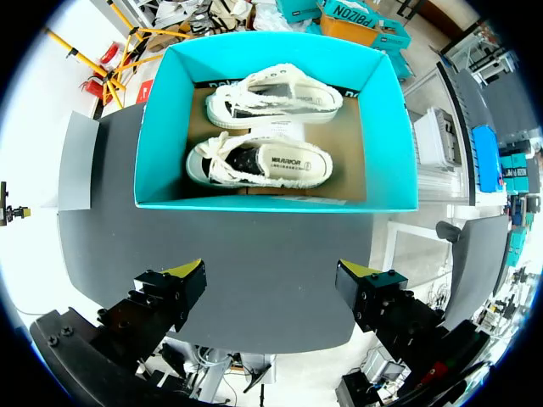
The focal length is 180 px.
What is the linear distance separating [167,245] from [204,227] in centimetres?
10.9

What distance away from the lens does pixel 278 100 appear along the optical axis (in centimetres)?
24.5

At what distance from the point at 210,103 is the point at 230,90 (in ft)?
0.165

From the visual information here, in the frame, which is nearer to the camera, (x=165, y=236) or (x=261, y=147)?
(x=261, y=147)

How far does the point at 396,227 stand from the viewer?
87.3 cm

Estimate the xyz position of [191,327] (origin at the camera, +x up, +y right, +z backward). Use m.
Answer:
(-0.336, -0.217, -0.352)

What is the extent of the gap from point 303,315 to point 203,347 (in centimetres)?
30.8

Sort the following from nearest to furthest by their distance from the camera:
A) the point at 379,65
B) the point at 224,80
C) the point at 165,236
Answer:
the point at 379,65 → the point at 224,80 → the point at 165,236

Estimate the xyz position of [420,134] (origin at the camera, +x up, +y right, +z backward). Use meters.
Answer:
(0.334, 0.734, -0.617)

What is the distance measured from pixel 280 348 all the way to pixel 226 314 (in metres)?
0.178

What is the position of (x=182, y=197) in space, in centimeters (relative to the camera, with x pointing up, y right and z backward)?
(0.7, -18.1, -33.0)

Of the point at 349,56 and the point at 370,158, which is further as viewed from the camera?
the point at 370,158

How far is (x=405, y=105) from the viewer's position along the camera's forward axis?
0.200m

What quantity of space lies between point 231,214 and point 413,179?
1.083 ft

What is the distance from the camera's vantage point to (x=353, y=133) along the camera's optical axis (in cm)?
33.9

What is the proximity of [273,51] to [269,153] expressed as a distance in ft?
0.638

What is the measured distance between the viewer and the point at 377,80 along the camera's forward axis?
9.62 inches

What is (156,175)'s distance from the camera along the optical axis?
24.0cm

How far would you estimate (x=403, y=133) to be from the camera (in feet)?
0.706

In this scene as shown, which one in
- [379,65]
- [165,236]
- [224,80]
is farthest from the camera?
[165,236]

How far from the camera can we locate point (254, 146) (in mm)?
278

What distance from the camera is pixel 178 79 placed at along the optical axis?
0.826 ft

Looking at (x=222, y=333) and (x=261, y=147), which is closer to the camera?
(x=261, y=147)
